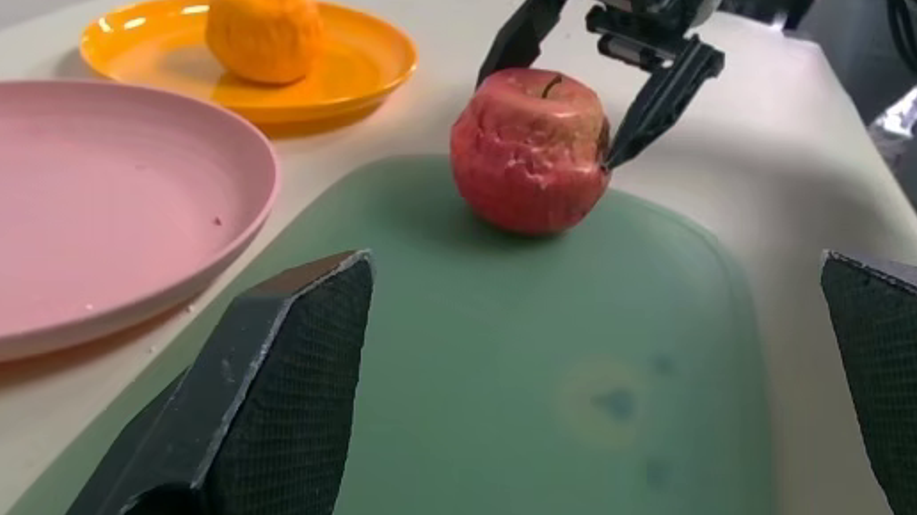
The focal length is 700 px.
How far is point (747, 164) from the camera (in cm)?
44.8
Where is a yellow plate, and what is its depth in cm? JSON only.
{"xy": [148, 43], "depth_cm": 43.3}
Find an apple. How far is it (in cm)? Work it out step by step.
Position in the image: (530, 132)
Endpoints: (530, 70), (530, 233)
Apparent size = 233 - 70 = 163 px
Real size ≈ 7.4 cm
Distance from the camera = focal length × real size / apparent size = 700 × 7.4 / 163 = 31.8 cm
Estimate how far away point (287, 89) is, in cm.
42.1
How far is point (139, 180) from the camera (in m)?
0.314
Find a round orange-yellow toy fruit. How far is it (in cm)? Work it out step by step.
Position in the image: (262, 20)
Endpoints: (207, 29), (322, 29)
Apparent size = 322 - 207 = 115 px
Real size ≈ 6.4 cm
Distance from the camera = focal length × real size / apparent size = 700 × 6.4 / 115 = 39.0 cm
